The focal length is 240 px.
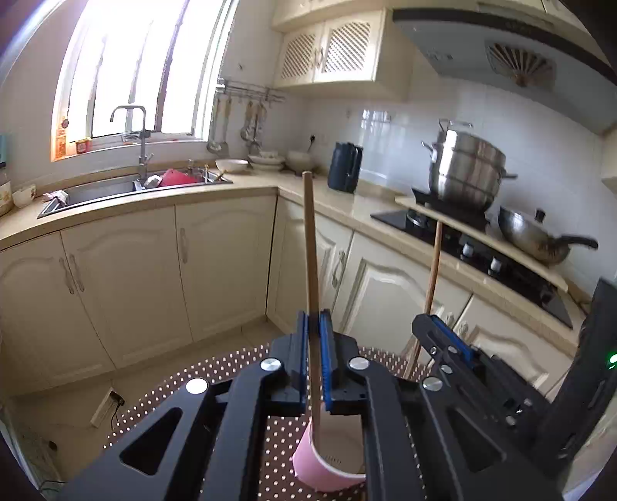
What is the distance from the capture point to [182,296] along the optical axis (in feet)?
2.81

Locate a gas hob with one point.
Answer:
(474, 251)

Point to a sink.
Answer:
[96, 189]

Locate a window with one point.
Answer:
[131,77]

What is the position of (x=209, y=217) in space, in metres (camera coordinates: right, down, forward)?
(-0.368, -0.148, 0.804)

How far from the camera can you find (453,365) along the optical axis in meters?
0.11

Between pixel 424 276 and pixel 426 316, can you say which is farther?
pixel 424 276

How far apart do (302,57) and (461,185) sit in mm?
1118

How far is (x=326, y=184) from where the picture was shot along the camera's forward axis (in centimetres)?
117.6

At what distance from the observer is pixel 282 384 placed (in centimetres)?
7.3

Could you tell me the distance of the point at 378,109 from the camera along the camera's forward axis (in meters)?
1.12

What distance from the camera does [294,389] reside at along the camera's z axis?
7.1cm

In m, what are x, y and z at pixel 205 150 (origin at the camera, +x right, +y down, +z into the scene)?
(-0.596, -0.606, 1.156)

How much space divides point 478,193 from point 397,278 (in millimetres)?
404

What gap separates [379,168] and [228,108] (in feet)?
3.13

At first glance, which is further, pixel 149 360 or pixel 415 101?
pixel 415 101

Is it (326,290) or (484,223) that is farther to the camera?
(326,290)

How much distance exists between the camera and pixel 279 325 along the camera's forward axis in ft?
4.01

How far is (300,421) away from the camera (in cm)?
24.6

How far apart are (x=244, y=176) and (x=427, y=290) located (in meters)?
0.91

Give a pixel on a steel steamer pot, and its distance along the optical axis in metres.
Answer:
(467, 170), 0.600 metres
